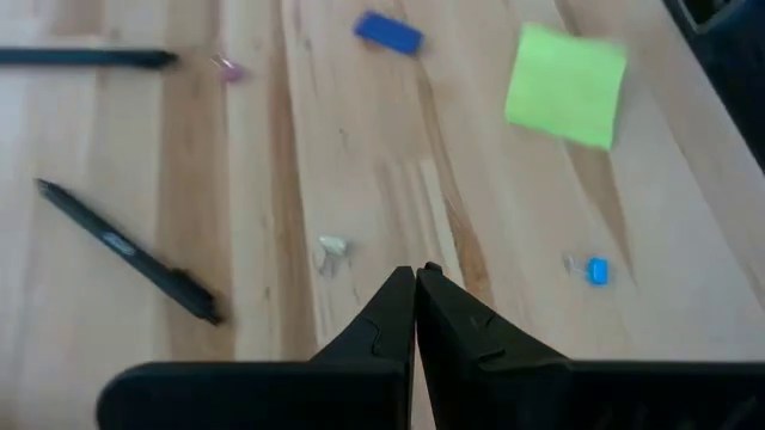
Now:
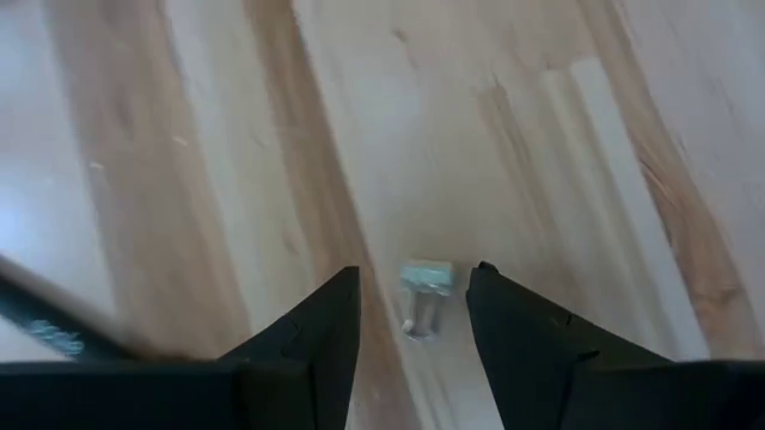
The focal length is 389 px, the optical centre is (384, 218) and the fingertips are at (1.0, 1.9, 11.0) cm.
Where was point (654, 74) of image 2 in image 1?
[458, 172]
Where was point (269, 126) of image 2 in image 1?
[267, 166]
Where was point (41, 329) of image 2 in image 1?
[108, 237]
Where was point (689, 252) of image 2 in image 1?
[463, 252]
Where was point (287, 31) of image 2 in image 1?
[287, 120]
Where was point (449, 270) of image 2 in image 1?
[344, 243]
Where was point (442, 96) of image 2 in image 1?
[357, 165]
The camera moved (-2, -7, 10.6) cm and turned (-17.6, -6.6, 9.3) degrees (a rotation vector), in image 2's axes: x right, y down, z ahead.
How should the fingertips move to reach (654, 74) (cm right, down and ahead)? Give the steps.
In image 1: (458, 172)
Lens distortion: small
Without the rotation = (458, 172) rotated by (17.6, 6.6, -9.3) degrees = (495, 22)
Parallax in x = 495 - 654 = -159 px
Pixels from centre = 495 - 384 = 111 px
Depth = (focal length · move right - pixels from centre · move ahead) / parallax = (389 · (-2) - 111 · 10.6) / (-159) = (-778 - 1176.6) / (-159) = -1954.6 / (-159) = 12.3 cm
Right of the camera ≈ 8.7 cm
Down from the camera ≈ -4.6 cm
Offset = (right, down, depth) - fingertips = (8.7, -4.6, 12.3) - (1.0, 1.9, 11.0) = (7.7, -6.5, 1.3) cm
Between the fingers? no
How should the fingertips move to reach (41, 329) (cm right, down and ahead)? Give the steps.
In image 1: (108, 237)
Lens distortion: small
Without the rotation = (108, 237) rotated by (17.6, 6.6, -9.3) degrees = (164, 158)
Parallax in y = 158 - 329 = -171 px
Pixels from centre = 158 - 218 = -60 px
Depth = (focal length · move down - pixels from centre · move ahead) / parallax = (389 · (-7) - (-60) · 10.6) / (-171) = (-2723 - (-636)) / (-171) = -2087 / (-171) = 12.2 cm
Right of the camera = (x - centre x) · depth / focal length = (41 - 384) · 12.2 / 389 = -10.8 cm
Down from the camera = (y - centre y) · depth / focal length = (329 - 218) · 12.2 / 389 = 3.5 cm
Offset = (right, down, depth) - fingertips = (-10.8, 3.5, 12.2) - (1.0, 1.9, 11.0) = (-11.8, 1.6, 1.2) cm
Between the fingers? no
